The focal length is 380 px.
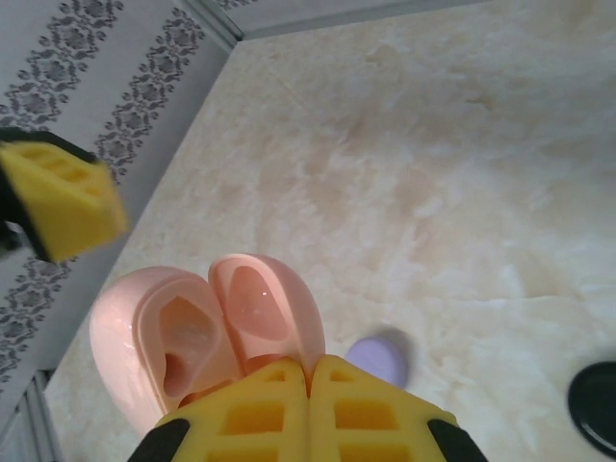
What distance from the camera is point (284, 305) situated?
0.090 meters

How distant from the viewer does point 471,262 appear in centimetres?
28.2

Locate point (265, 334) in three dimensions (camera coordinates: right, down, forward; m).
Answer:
(-0.011, 0.025, 0.097)

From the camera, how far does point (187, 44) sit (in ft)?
2.315

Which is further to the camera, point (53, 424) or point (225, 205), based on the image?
point (53, 424)

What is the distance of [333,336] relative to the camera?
330mm

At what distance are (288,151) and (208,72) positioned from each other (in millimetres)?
390

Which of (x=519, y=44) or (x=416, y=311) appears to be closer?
(x=416, y=311)

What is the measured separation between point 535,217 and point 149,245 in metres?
0.536

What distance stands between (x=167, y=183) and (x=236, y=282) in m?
0.600

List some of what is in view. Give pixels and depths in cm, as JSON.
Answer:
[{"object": "open pale pink charging case", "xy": [207, 322], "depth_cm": 10.0}]

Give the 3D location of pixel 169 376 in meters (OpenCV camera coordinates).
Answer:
(-0.033, 0.034, 0.091)

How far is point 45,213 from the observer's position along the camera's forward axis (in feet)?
0.496

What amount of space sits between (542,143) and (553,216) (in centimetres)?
6.1

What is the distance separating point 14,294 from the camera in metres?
0.632

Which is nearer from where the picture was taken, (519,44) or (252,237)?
(519,44)

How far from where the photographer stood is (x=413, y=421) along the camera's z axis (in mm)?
63

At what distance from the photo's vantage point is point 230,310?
104mm
